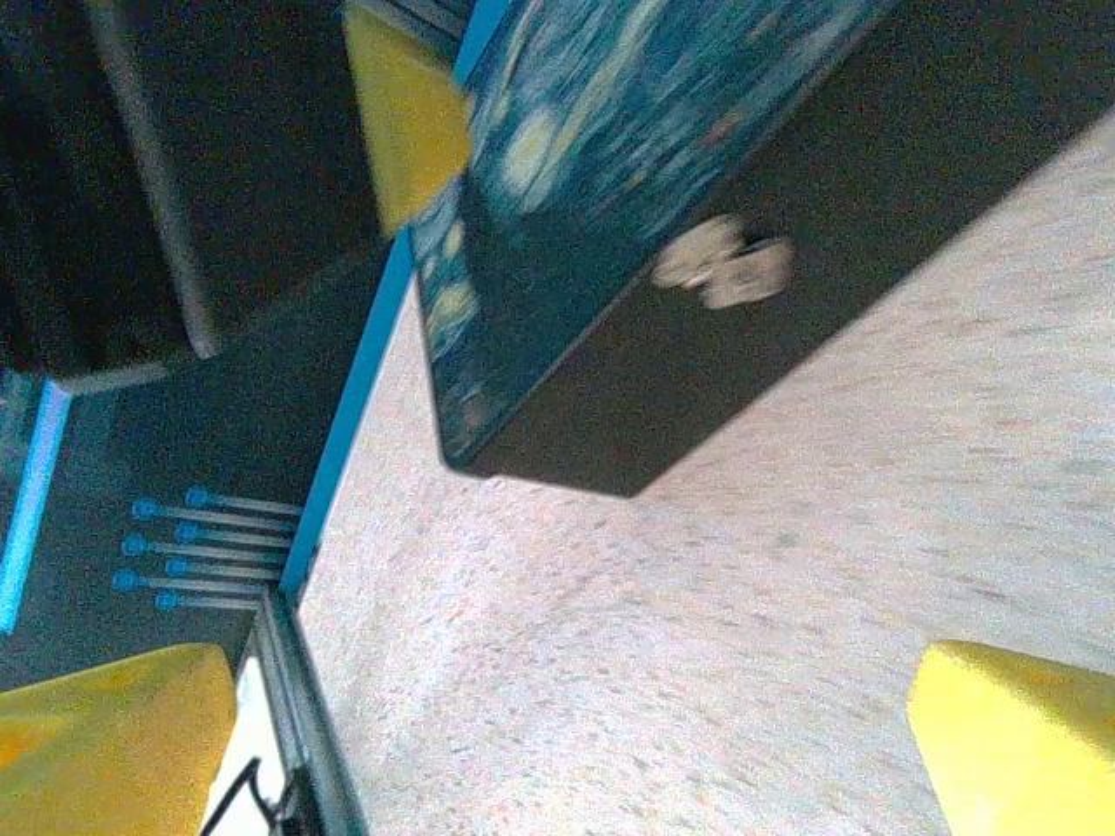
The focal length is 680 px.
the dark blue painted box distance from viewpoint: 16.0cm
